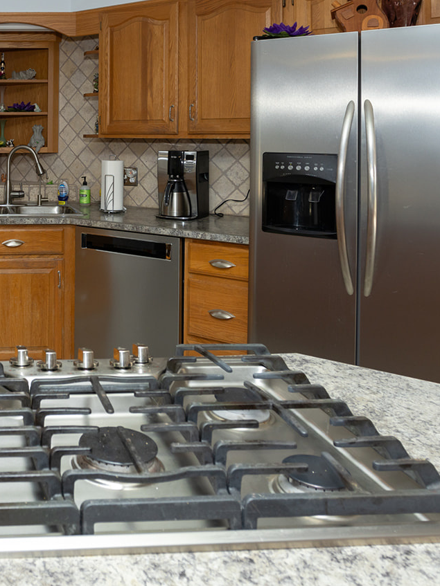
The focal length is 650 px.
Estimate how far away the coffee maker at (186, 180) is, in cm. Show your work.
Opposite edges: (183, 150), (183, 219)
Actual span: about 35.9 cm
Apparent span = 219 - 150 = 69 px
Depth = focal length * actual span / apparent span = 650 * 35.9 / 69 = 338.2 cm
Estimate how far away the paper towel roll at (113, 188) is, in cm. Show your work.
Opposite edges: (112, 158), (112, 212)
Actual span: about 31.1 cm
Apparent span = 212 - 158 = 54 px
Depth = focal length * actual span / apparent span = 650 * 31.1 / 54 = 374.4 cm
